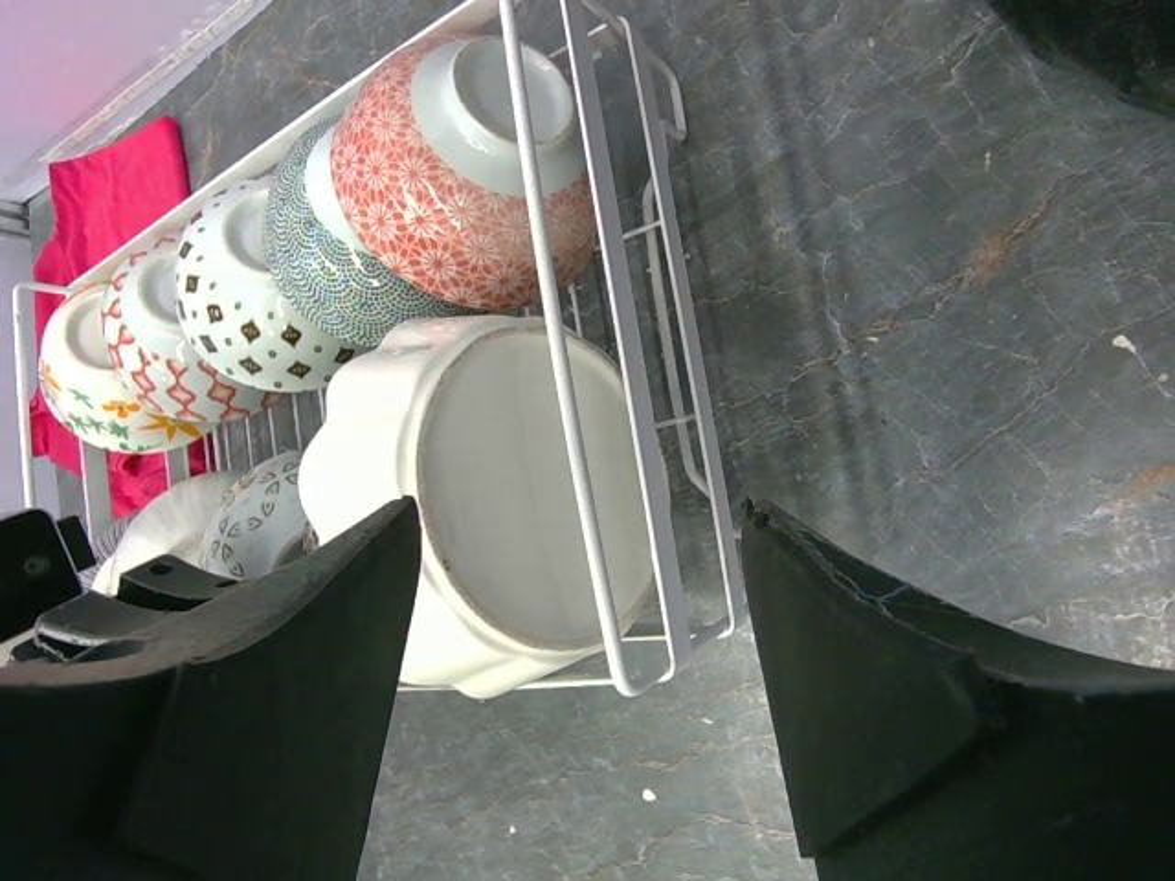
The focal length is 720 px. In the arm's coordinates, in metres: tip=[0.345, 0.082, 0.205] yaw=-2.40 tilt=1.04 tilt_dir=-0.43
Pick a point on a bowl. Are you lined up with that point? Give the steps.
Bowl: at (239, 322)
Going straight down, the gripper lands at: (827, 493)
Gap right in the image ≈ -0.233 m
Gap up in the image ≈ 0.078 m
Image right, in the arm's axes = (cos(yaw), sin(yaw)) = (cos(-2.40), sin(-2.40)) = (-0.737, -0.675)
Image up, in the arm's axes = (-sin(yaw), cos(yaw)) = (0.675, -0.737)
Move = gap right · image right + gap up · image up = -0.233 · (-0.737, -0.675) + 0.078 · (0.675, -0.737) = (0.224, 0.100) m
Goal = tip + move = (0.345, 0.082) + (0.224, 0.100) = (0.569, 0.182) m
Distance to move = √(0.224² + 0.100²) = 0.245 m
Lined up (within 0.02 m)? 0.245 ≥ 0.02, so no
